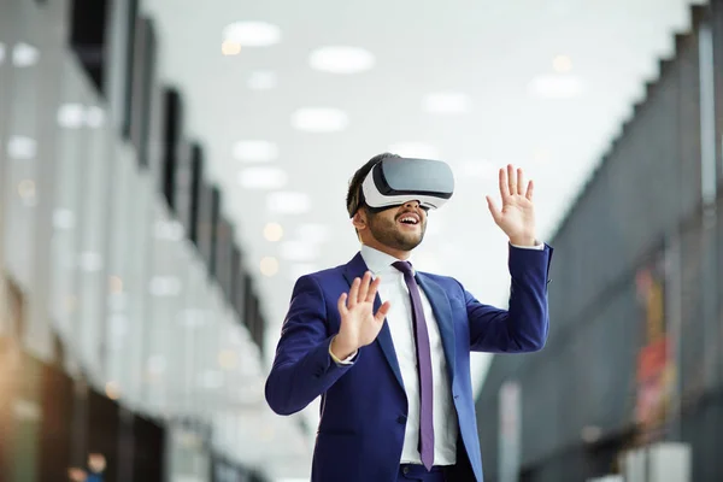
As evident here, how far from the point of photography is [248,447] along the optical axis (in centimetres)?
2075

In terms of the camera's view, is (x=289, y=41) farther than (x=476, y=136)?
No

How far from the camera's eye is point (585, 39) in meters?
10.8

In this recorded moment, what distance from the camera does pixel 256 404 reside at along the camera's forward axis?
1995cm

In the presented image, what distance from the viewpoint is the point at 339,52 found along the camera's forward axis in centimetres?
1102

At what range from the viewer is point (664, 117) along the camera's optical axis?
1220 centimetres

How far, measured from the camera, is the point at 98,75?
9844 millimetres

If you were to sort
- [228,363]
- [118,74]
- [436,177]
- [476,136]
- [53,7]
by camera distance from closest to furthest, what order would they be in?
[436,177] < [53,7] < [118,74] < [476,136] < [228,363]

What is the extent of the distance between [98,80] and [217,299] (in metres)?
8.62

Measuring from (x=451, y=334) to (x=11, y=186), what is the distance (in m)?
5.10

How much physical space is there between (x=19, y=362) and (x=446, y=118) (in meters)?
6.16

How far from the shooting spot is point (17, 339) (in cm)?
707

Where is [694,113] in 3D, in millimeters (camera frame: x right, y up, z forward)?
(2980, 1137, 11477)

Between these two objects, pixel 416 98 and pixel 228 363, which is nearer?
pixel 416 98

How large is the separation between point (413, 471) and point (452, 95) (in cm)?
953

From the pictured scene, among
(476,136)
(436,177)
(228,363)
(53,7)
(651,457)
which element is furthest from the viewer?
(228,363)

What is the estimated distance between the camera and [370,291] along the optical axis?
244 cm

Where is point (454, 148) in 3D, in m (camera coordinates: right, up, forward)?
(0.95, 0.93, 12.99)

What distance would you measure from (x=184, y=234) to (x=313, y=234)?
195 cm

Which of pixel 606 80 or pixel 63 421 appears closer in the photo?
pixel 63 421

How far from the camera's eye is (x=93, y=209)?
989 centimetres

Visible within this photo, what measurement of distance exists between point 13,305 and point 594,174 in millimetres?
8256

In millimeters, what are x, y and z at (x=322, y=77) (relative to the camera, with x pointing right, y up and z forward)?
(-353, 1470, 11555)
